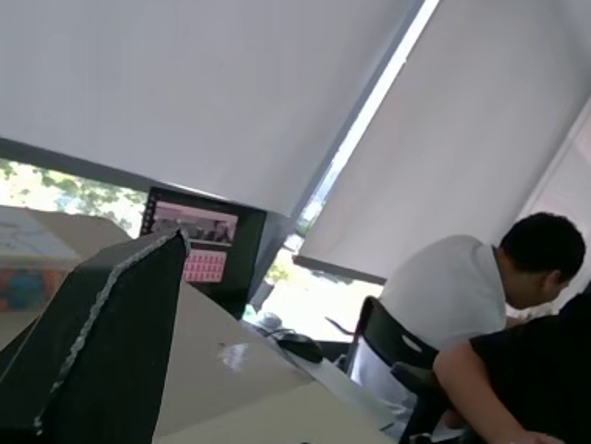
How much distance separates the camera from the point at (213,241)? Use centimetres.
The point at (213,241) sits about 110.9 cm away.
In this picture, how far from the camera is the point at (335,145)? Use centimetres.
142.4 cm or so.
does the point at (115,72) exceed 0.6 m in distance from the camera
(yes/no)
yes
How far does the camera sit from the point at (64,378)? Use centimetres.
It's about 6.4 cm away.
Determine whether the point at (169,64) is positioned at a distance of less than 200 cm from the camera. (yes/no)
yes
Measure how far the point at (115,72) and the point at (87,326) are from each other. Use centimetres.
Straight line: 93.5 cm.
